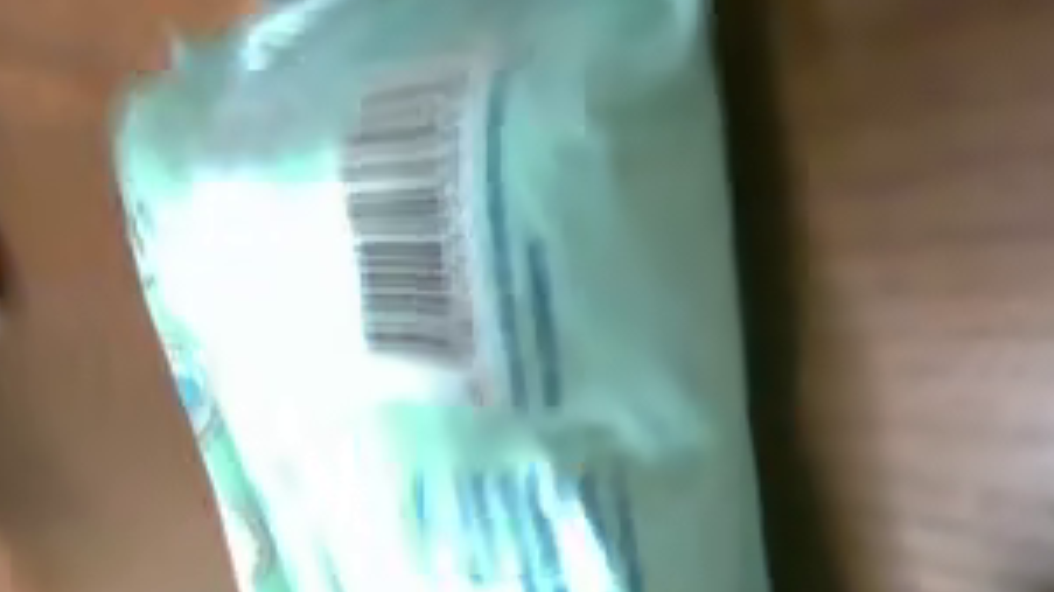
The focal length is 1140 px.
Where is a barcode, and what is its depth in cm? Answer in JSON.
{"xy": [407, 141], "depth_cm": 9.0}
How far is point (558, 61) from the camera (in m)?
0.083
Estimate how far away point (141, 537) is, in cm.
32.6
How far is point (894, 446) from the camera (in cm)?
9.9
